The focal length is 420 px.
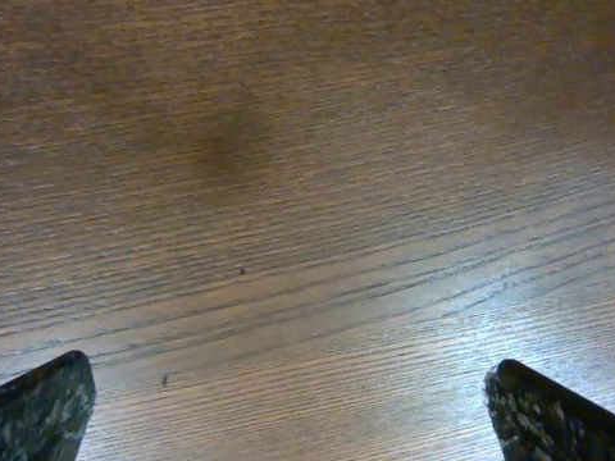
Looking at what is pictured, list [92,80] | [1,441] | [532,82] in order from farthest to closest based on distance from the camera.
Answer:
[532,82] > [92,80] > [1,441]

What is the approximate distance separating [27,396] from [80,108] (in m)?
0.090

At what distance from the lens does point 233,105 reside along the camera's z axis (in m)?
0.134

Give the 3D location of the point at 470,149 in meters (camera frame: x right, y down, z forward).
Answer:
(0.059, -0.029, 0.151)

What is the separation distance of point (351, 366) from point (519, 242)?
0.082 meters

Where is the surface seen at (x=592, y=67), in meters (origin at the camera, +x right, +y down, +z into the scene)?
(0.104, -0.060, 0.152)

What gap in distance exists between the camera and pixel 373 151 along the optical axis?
14.5 centimetres

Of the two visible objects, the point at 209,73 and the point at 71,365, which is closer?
the point at 71,365

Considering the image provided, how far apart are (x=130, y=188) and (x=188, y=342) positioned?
0.058 metres

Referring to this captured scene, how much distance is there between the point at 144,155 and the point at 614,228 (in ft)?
0.599

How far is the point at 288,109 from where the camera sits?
13.7 cm

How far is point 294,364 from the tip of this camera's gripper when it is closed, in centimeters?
6.6

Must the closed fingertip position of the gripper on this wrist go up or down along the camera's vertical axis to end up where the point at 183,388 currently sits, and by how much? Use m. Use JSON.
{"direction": "down", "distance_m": 0.025}

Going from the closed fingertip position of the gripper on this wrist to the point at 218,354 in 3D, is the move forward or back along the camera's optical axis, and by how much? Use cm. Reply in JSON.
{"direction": "forward", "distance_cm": 5.8}

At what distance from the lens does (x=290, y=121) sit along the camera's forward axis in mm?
138

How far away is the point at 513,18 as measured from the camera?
0.470 feet

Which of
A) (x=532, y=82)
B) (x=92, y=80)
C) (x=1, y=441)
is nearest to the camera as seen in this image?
(x=1, y=441)

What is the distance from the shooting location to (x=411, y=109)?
0.144 m

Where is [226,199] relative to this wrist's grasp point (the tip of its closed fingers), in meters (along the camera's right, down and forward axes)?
(-0.025, -0.045, 0.045)

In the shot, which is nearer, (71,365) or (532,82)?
(71,365)

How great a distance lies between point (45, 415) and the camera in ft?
0.247

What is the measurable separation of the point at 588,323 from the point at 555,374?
0.026 meters

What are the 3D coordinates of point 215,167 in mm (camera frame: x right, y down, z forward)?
(-30, -21, 138)

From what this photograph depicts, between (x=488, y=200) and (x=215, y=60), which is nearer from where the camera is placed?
(x=215, y=60)

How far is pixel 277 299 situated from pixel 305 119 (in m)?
0.064

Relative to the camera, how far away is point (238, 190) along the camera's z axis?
141mm

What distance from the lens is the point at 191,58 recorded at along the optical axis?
0.423 feet
